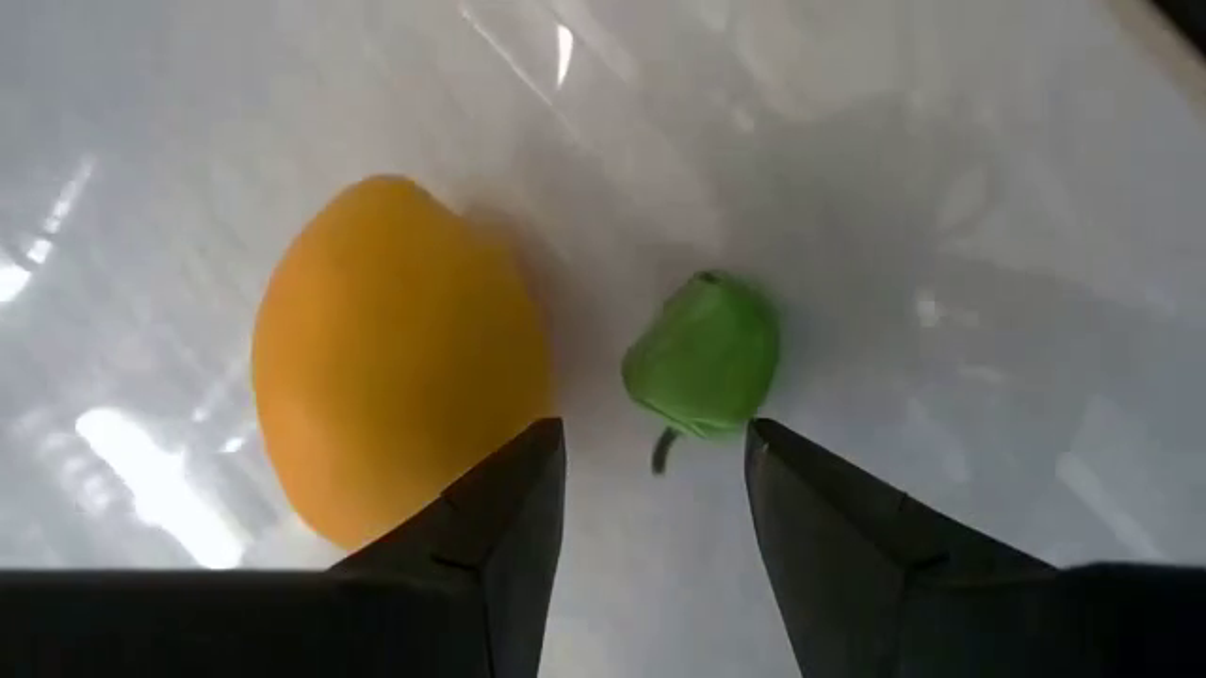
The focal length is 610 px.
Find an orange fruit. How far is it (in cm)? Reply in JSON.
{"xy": [396, 358], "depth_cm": 11.0}
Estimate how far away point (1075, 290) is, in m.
0.12
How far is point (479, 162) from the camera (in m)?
0.14
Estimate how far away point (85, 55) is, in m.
0.17
